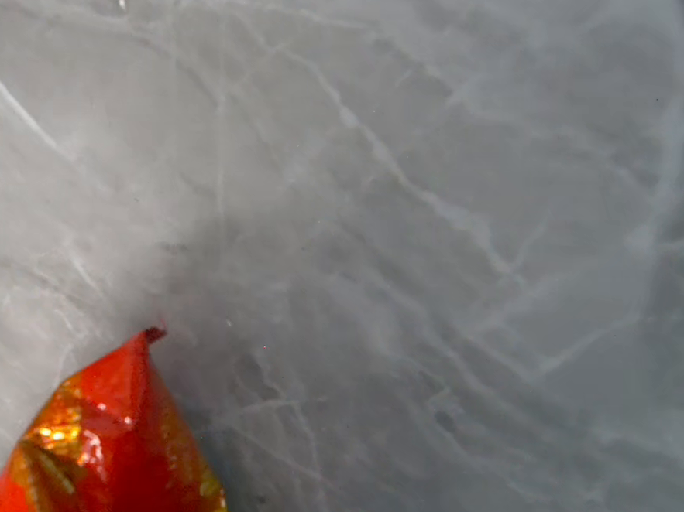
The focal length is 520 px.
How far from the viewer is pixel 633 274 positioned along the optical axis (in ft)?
0.34

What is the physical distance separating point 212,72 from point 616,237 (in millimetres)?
78

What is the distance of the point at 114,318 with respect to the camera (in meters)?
0.11

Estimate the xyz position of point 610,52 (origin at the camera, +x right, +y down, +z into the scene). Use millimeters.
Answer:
(42, -31, 103)

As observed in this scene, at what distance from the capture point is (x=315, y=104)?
0.341 feet

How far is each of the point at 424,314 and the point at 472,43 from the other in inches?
1.79

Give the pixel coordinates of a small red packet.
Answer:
(126, 492)

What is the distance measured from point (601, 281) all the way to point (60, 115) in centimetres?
10.9

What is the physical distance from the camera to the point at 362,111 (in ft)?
0.34

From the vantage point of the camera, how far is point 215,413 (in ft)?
0.35

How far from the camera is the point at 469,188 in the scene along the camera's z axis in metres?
0.10

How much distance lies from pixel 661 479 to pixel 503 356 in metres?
0.03

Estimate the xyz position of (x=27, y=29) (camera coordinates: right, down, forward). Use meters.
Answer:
(-0.068, -0.047, 0.104)

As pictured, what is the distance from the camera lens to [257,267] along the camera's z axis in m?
0.10

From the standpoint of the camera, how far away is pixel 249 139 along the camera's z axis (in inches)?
4.11
